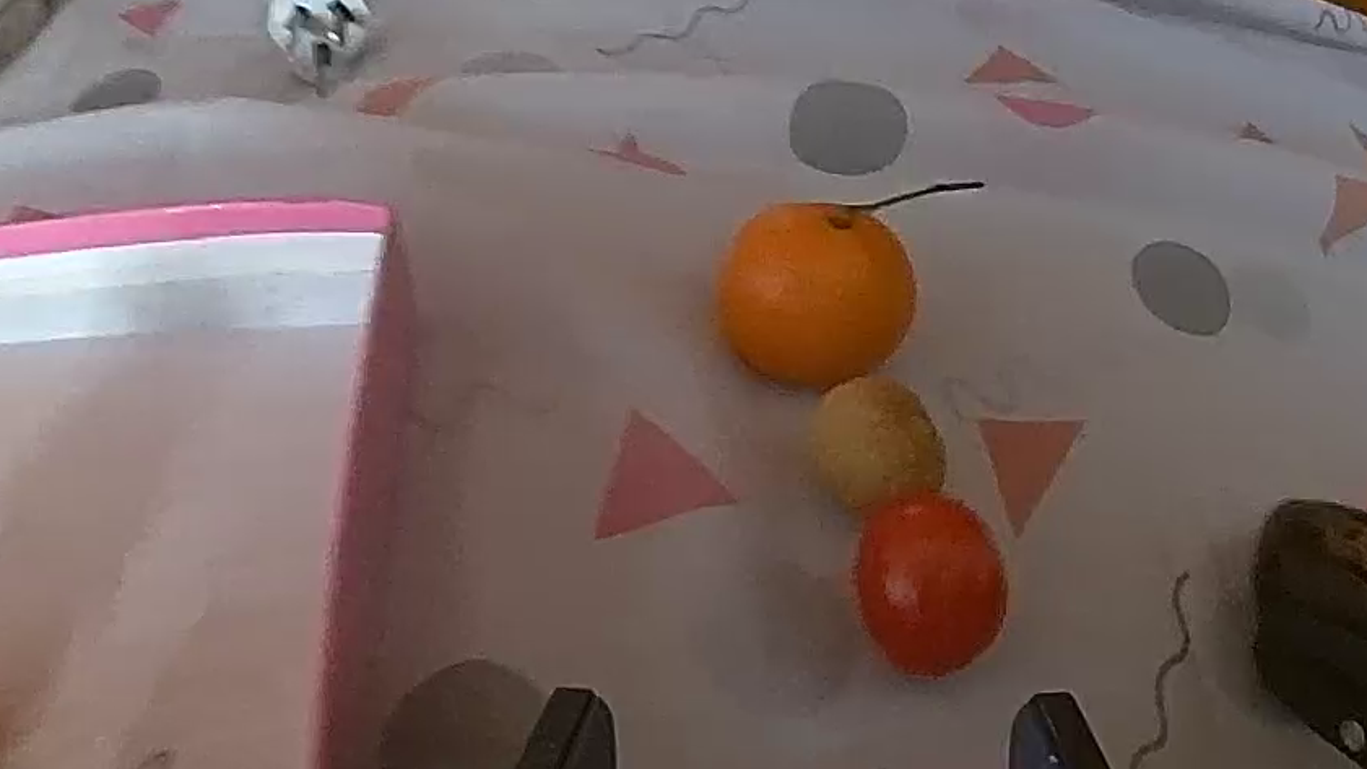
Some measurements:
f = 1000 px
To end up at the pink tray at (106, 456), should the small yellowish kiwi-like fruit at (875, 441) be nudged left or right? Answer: left
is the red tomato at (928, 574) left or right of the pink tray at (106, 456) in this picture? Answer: right
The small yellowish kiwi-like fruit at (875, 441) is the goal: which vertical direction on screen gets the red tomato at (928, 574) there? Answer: up
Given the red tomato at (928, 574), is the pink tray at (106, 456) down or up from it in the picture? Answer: up
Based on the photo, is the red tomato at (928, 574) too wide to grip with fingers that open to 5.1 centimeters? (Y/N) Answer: N
